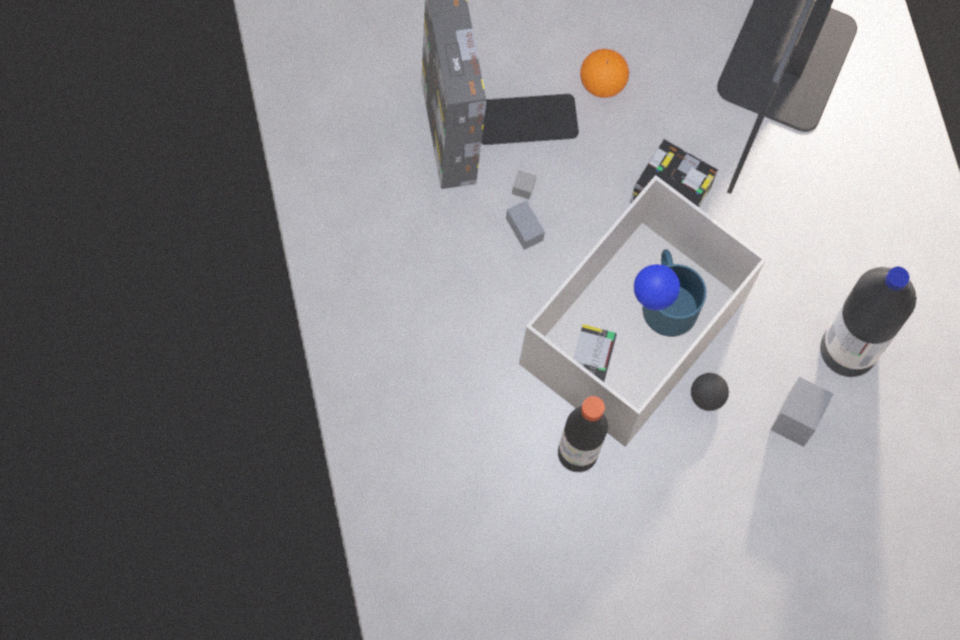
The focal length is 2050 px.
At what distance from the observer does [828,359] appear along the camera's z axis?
303.8cm

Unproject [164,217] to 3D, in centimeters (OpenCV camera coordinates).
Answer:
(-58.1, -18.9, 378.2)

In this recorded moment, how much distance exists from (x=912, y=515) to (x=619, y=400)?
487 mm

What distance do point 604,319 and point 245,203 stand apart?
98.7 centimetres

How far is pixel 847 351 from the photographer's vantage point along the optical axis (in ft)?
9.724

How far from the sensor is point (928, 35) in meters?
3.982

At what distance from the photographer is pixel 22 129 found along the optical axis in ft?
12.556

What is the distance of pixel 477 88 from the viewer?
2.847m

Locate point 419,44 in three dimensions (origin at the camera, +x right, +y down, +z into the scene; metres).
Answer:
(-0.094, -0.430, 3.201)

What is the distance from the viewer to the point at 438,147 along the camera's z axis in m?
3.061

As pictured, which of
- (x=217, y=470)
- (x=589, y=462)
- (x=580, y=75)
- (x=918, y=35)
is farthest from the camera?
(x=918, y=35)

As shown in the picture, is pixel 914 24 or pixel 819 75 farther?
pixel 914 24

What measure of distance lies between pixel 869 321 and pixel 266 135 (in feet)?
3.145

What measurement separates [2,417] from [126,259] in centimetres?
36.5

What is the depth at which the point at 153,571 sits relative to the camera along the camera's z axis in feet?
11.693

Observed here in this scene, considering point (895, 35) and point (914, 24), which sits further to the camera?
point (914, 24)

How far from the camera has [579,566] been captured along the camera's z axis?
2.939 m
